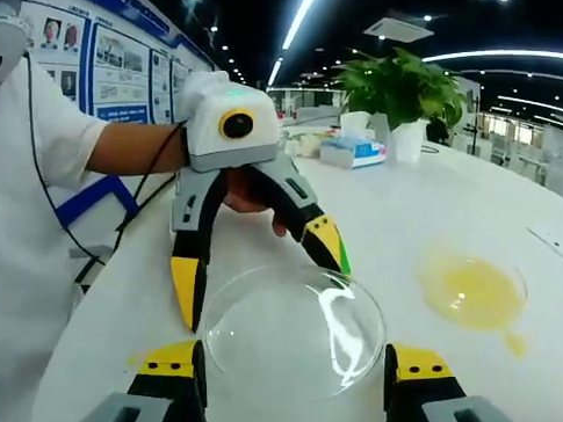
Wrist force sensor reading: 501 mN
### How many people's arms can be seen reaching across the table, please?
Just one.

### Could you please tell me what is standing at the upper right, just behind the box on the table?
It is a green leafy plant in a white pot.

### The spot at x=308, y=35 — depth, in mm? Tell me briefly.
Depth: 4122mm.

### Does the white table near x=440, y=209 or the dish near x=475, y=289 sit farther from the camera? Answer in a sentence.
The white table is the farther one.

### How far away from the viewer does the spot at x=424, y=64 sit, in mm? Tell me briefly.
429mm, roughly.

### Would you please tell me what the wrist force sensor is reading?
The wrist force sensor is reading 501 mN.

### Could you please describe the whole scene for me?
A gripper with black and yellow fingers holds a clear, round object over a white surface, while a person in white uses another similar gripper beside it. There is a yellow puddle on the right, with leafy greenery and a box of tissues further back. The setting looks like a large indoor office with bright strip lights on a dark ceiling.

